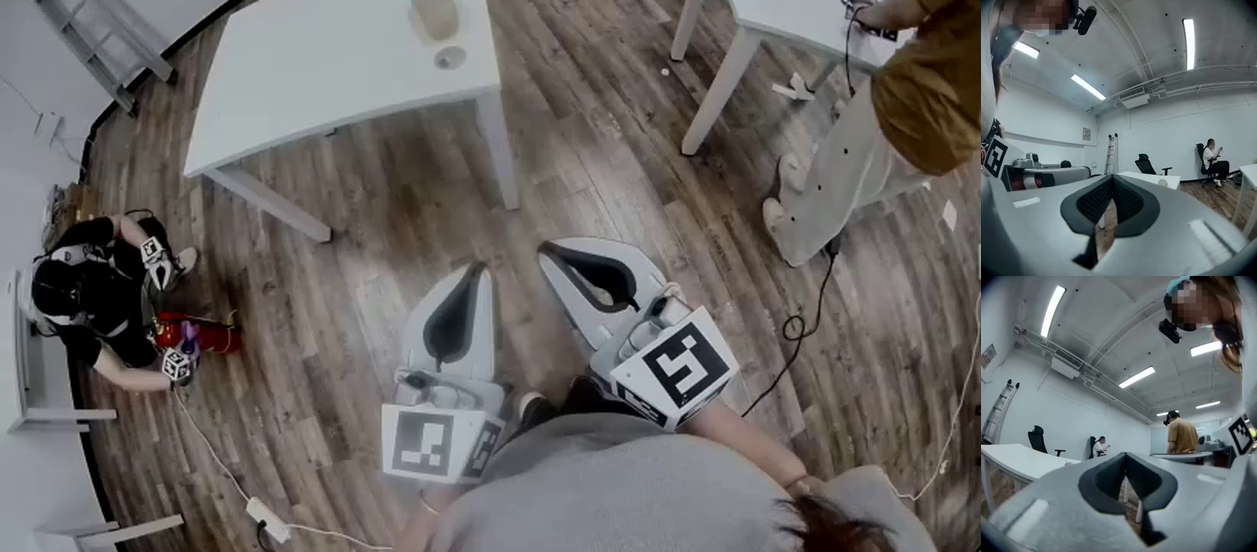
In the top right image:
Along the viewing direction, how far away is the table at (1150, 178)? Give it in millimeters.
Maybe 813 millimeters.

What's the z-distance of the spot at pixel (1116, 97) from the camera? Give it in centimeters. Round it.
That's 291 centimeters.

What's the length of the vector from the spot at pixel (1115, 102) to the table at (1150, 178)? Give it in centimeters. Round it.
Around 284 centimeters.

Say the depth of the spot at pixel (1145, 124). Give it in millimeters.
That's 2758 millimeters.

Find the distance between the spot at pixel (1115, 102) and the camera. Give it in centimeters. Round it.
Somewhere near 295 centimeters.

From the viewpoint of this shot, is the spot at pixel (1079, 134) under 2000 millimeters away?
no

